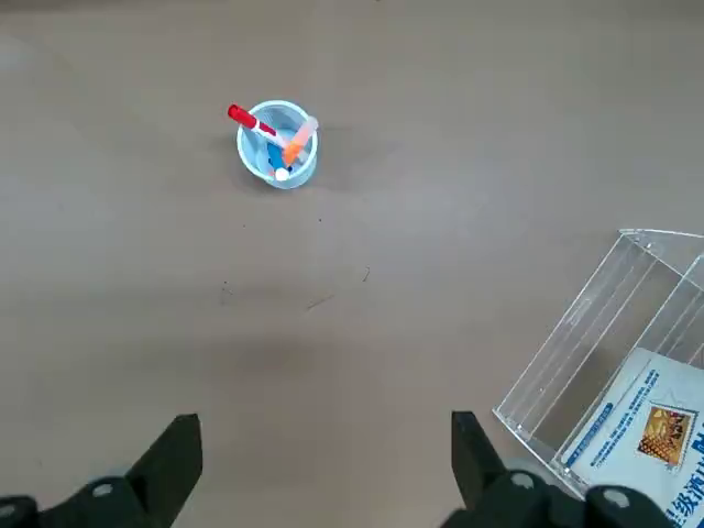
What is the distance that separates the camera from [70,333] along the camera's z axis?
582 mm

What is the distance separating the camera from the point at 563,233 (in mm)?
588

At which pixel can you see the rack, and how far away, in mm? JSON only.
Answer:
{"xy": [593, 363], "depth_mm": 596}

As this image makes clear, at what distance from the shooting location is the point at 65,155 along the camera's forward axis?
57.0cm

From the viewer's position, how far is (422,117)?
1.890ft

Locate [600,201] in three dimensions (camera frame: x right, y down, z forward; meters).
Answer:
(0.342, -0.089, 0.587)

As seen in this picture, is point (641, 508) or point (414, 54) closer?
point (641, 508)

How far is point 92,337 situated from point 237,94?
38.7cm

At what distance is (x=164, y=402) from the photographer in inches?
23.21

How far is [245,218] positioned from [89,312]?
25.2 cm

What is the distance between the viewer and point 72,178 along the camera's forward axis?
0.57 metres

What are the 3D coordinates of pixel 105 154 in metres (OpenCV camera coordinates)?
(-0.336, -0.151, 0.571)

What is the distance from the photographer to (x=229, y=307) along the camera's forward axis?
58.5 cm

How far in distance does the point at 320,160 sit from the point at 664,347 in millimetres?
548

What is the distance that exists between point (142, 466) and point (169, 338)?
1.700ft

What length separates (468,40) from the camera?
572 mm

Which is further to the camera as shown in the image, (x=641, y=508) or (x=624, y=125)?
(x=624, y=125)
